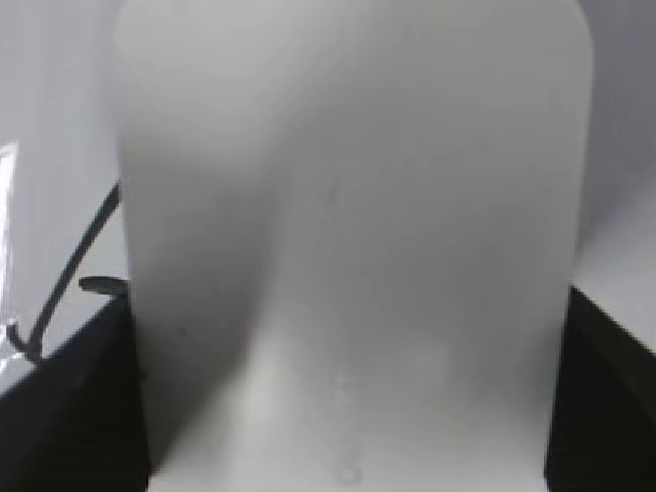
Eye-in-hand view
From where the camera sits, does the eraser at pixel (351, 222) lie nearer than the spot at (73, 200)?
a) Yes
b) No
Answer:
a)
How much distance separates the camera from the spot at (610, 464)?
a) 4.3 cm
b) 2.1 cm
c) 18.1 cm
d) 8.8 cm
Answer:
d)
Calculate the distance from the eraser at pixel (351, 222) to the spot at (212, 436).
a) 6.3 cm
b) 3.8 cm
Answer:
b)
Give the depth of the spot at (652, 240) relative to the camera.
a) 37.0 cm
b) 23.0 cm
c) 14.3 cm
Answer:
c)
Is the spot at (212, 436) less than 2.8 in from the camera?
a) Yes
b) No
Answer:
b)
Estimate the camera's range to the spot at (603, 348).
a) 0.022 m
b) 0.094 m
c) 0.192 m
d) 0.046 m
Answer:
b)
